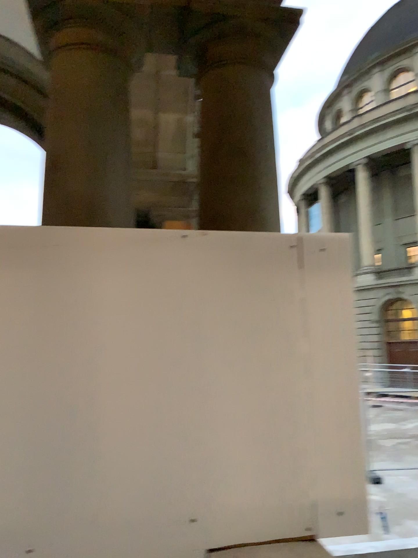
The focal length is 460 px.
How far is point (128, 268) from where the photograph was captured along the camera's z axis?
1.65 metres

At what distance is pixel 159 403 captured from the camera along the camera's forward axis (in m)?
1.59

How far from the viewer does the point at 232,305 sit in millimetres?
1693

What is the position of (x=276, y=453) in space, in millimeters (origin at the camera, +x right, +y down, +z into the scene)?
(242, 637, 1634)

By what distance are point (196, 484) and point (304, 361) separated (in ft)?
1.87

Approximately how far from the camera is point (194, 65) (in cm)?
220

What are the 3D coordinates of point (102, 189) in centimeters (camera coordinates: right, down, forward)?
(-42, -33, 183)

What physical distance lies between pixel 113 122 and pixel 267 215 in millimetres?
749

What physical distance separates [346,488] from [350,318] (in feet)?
2.00

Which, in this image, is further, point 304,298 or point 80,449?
point 304,298

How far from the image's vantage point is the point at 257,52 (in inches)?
80.1

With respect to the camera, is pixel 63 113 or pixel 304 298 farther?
pixel 63 113

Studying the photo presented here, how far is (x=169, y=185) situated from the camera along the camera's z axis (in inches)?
195

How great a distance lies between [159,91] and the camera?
487cm

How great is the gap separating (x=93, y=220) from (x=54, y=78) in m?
0.62

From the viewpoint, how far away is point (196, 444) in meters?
1.59

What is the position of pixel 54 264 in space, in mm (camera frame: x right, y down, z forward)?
(-533, -32, 1604)

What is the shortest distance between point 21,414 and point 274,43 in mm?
1834

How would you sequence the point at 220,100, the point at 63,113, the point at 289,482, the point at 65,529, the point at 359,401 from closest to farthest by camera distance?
1. the point at 65,529
2. the point at 289,482
3. the point at 359,401
4. the point at 63,113
5. the point at 220,100

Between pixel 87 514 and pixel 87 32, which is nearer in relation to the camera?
pixel 87 514

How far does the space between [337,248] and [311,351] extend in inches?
16.0

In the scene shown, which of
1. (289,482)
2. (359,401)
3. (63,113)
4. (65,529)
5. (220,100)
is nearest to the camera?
(65,529)

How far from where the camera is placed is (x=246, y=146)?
195cm
